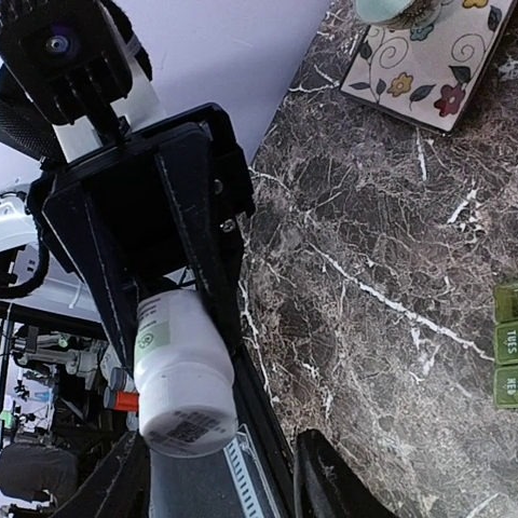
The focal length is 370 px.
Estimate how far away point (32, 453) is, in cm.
235.5
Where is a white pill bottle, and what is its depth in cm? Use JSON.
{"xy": [183, 369], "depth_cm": 9.1}
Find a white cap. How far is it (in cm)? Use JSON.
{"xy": [189, 420], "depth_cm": 8.4}
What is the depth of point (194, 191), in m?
0.13
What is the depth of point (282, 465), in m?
0.39
